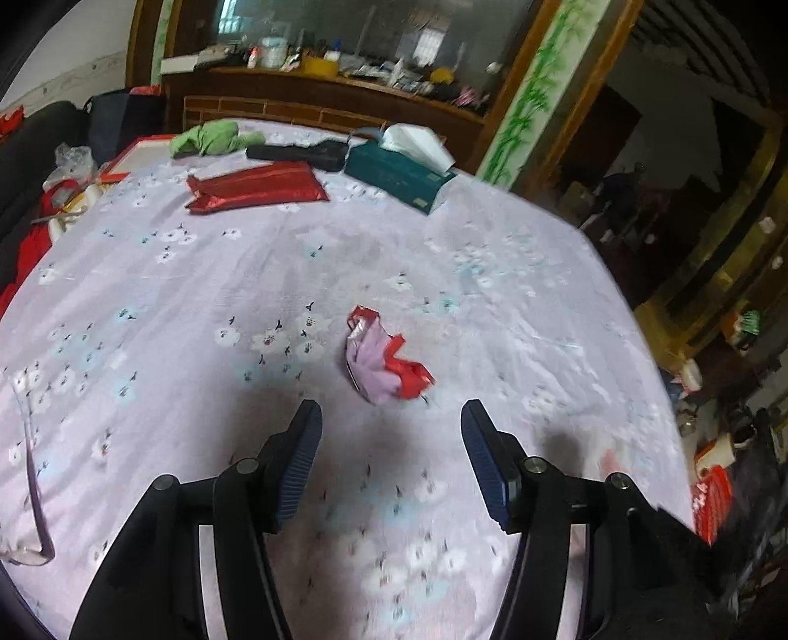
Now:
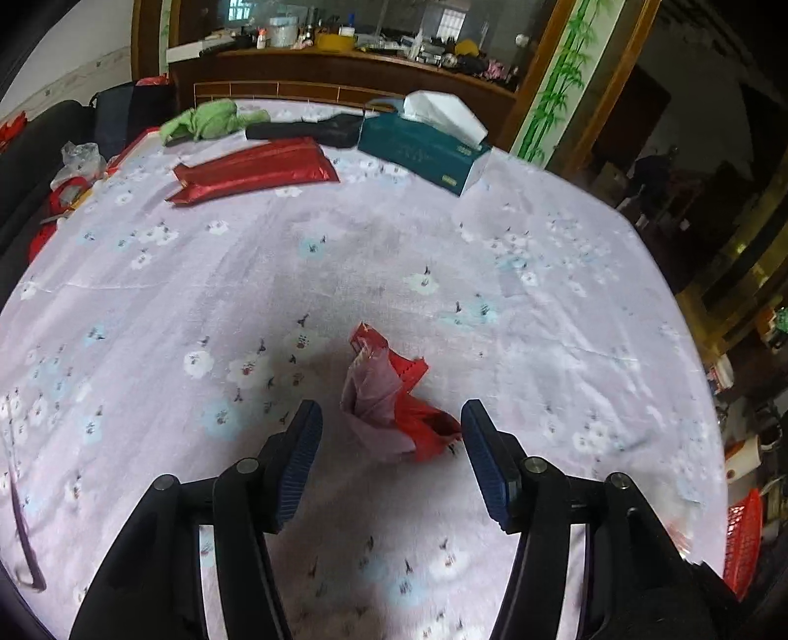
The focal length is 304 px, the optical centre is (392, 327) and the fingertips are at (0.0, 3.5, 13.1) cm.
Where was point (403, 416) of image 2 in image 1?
[392, 362]
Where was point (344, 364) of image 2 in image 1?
[343, 338]
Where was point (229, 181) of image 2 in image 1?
[239, 196]
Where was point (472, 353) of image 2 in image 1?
[438, 334]
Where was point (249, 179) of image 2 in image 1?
[256, 195]
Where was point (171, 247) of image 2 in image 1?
[192, 247]
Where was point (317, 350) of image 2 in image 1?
[322, 328]
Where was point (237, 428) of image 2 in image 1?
[261, 383]
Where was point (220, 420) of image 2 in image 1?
[247, 378]
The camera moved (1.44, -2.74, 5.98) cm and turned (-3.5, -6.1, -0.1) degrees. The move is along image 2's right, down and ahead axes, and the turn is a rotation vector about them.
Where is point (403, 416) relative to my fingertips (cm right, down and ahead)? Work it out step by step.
Match in image 1: (392, 362)
Lens distortion: small
With the camera's turn undone = (392, 362) rotated by (3.5, 6.1, 0.1) degrees = (424, 343)
Parallax in y = 343 − 416 = -73 px
Pixels from centre = 343 − 327 = 16 px
Depth = (focal length × move down − pixels from centre × move ahead) ÷ parallax = (304 × (-2.74) − 16 × 5.98) ÷ (-73) = (-832.96 − 95.68) ÷ (-73) = -928.64 ÷ (-73) = 12.7 cm
Right of the camera = (x − centre x) × depth ÷ focal length = (403 − 392) × 12.7 ÷ 304 = 0.5 cm
Down from the camera = (y − centre y) × depth ÷ focal length = (416 − 327) × 12.7 ÷ 304 = 3.7 cm
Offset = (right, down, depth) − fingertips = (0.5, 3.7, 12.7) − (0.0, 3.5, 13.1) = (0.5, 0.2, -0.4) cm
If I closed now, would that point be between the fingertips? yes
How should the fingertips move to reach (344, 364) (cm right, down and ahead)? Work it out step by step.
Match in image 1: (343, 338)
Lens distortion: small
With the camera's turn undone = (343, 338) rotated by (3.5, 6.1, 0.1) degrees = (376, 319)
Parallax in y = 319 − 364 = -45 px
Pixels from centre = 319 − 327 = -8 px
Depth = (focal length × move down − pixels from centre × move ahead) ÷ parallax = (304 × (-2.74) − (-8) × 5.98) ÷ (-45) = (-832.96 − (-47.84)) ÷ (-45) = -785.12 ÷ (-45) = 17.4 cm
Right of the camera = (x − centre x) × depth ÷ focal length = (344 − 392) × 17.4 ÷ 304 = -2.7 cm
Down from the camera = (y − centre y) × depth ÷ focal length = (364 − 327) × 17.4 ÷ 304 = 2.1 cm
Offset = (right, down, depth) − fingertips = (-2.7, 2.1, 17.4) − (0.0, 3.5, 13.1) = (-2.7, -1.4, 4.3) cm
If I closed now, would that point be between the fingertips? no
